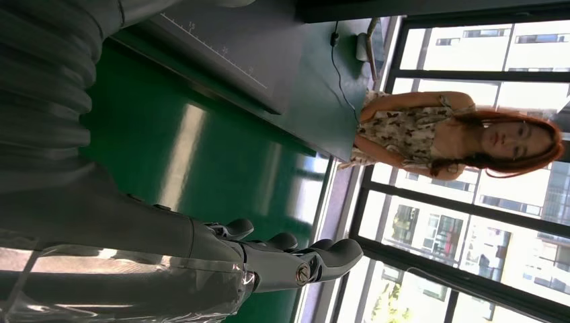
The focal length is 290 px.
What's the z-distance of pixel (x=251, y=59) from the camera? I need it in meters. 0.34
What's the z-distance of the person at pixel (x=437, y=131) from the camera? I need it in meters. 1.09
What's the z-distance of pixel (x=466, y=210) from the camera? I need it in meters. 2.50
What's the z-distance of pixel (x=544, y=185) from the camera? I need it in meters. 2.24
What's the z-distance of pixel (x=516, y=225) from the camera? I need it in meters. 2.29
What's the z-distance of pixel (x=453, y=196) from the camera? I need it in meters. 2.57
